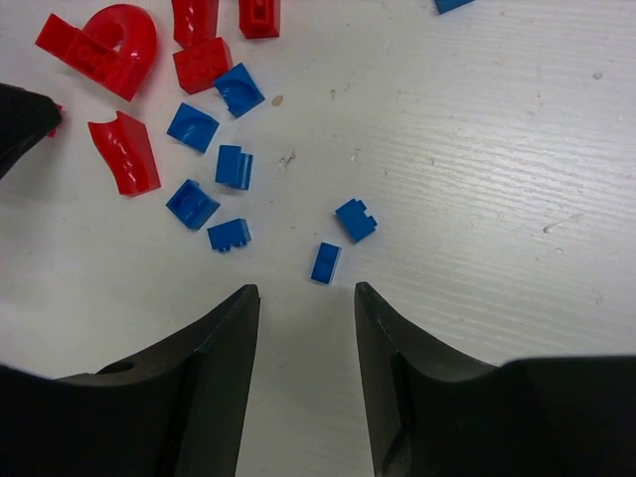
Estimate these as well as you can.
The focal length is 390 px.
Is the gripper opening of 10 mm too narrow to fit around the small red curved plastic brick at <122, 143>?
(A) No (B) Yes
(B)
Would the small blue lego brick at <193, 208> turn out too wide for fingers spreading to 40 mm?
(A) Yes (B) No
(B)
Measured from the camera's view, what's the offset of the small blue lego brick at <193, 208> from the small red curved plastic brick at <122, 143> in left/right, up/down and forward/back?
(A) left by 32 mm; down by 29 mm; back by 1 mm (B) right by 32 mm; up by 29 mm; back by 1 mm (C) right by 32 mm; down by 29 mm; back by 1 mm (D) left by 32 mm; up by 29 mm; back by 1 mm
(C)
